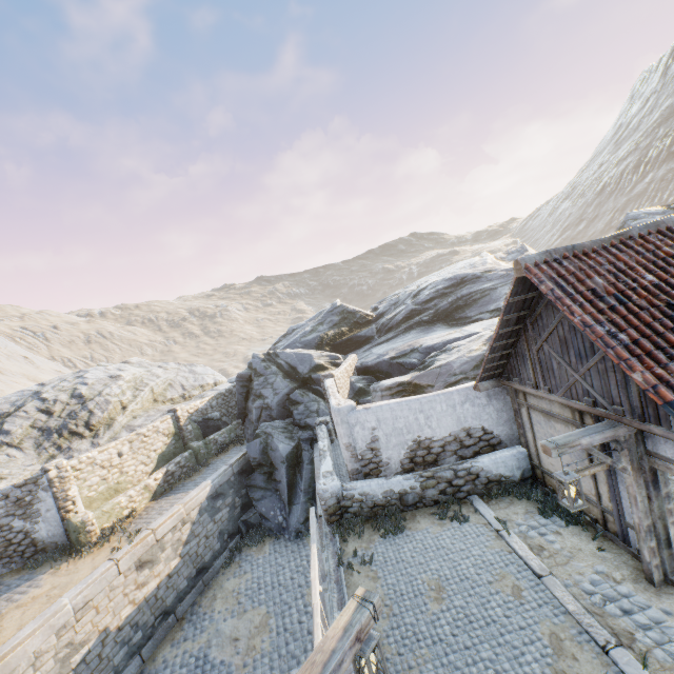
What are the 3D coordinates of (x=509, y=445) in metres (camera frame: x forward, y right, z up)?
(9.70, 4.96, -3.14)

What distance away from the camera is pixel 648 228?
614 centimetres

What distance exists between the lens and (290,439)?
16875 millimetres

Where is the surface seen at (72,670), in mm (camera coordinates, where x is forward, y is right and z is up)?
(9266, -7282, -9164)

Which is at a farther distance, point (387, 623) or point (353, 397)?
point (353, 397)

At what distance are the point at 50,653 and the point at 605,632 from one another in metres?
12.9

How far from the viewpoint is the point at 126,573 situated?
11.1 m

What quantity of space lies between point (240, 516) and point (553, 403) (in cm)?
1477

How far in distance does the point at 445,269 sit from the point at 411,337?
1043cm

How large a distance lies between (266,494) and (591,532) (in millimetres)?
13143

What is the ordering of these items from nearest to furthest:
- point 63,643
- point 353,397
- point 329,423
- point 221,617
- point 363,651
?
point 363,651 → point 63,643 → point 221,617 → point 329,423 → point 353,397

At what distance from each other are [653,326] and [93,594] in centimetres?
1506

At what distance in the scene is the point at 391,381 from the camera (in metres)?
15.2

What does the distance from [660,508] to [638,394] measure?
2.24m

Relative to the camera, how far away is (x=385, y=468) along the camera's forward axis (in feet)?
32.9

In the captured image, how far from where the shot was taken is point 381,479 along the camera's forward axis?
9.77 m

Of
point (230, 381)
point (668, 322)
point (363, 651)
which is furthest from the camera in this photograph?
point (230, 381)

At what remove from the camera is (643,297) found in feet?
17.0

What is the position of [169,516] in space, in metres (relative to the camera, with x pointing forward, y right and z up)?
(12.90, -6.43, -6.87)

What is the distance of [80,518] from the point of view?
1225cm

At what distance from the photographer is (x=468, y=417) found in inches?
382

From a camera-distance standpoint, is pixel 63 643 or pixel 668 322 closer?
pixel 668 322

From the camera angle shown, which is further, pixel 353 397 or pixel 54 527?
pixel 353 397
